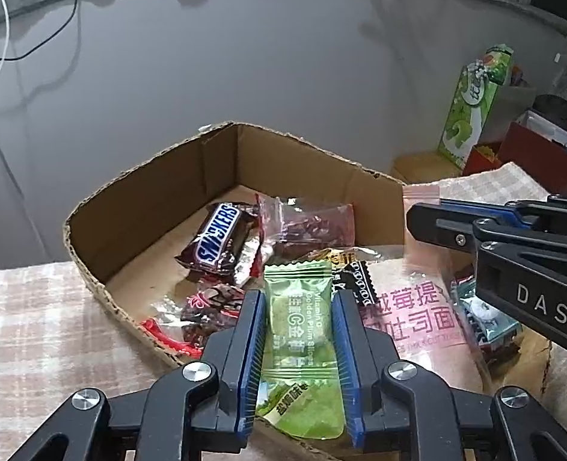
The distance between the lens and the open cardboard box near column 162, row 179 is 25 centimeters.
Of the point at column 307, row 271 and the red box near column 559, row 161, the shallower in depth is the point at column 307, row 271.
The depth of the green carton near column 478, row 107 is 74 centimeters.
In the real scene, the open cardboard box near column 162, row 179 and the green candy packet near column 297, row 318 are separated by 17 centimeters, point to point.
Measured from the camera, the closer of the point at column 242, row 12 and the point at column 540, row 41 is the point at column 242, row 12.
